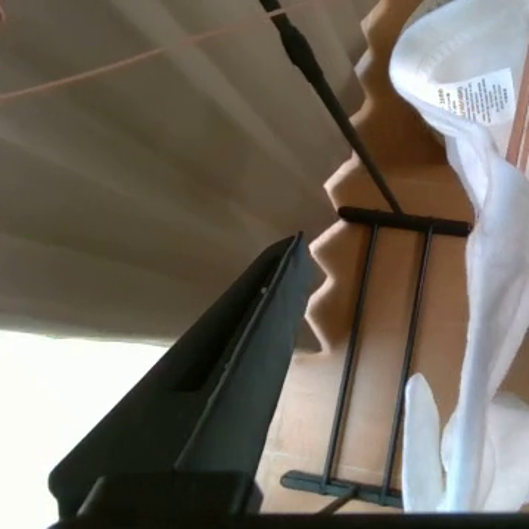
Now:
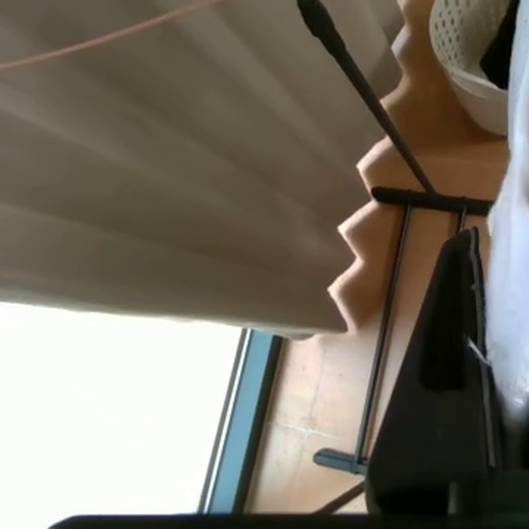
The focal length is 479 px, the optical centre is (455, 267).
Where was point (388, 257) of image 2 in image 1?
[356, 276]
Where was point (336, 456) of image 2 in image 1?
[304, 477]
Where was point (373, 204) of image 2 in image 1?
[341, 223]
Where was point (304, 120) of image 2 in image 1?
[273, 141]
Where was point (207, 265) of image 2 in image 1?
[177, 286]
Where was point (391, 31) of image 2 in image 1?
[354, 56]
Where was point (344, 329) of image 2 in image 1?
[318, 349]
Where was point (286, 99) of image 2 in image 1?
[256, 121]
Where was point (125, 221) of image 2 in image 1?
[97, 243]
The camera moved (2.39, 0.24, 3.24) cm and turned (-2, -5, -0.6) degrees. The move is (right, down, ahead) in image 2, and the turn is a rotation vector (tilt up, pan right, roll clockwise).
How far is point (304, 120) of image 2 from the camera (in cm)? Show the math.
In image 1: (273, 141)
Lens distortion: small
With the camera's turn undone = (273, 141) rotated by (2, 5, 0.6) degrees = (319, 125)
Parallax in x = 319 - 304 = 15 px
Pixels from centre = 319 - 455 = -136 px
Depth = (focal length · move right - pixels from centre · move ahead) / parallax = (479 · 2.39 - (-136) · 3.24) / 15 = (1144.81 - (-440.64)) / 15 = 1585.45 / 15 = 105.7 cm
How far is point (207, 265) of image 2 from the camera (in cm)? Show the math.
In image 1: (177, 286)
Lens distortion: small
With the camera's turn undone = (177, 286) rotated by (2, 5, 0.6) degrees = (230, 266)
Parallax in x = 230 - 207 = 23 px
Pixels from centre = 230 - 455 = -225 px
Depth = (focal length · move right - pixels from centre · move ahead) / parallax = (479 · 2.39 - (-225) · 3.24) / 23 = (1144.81 - (-729)) / 23 = 1873.81 / 23 = 81.5 cm
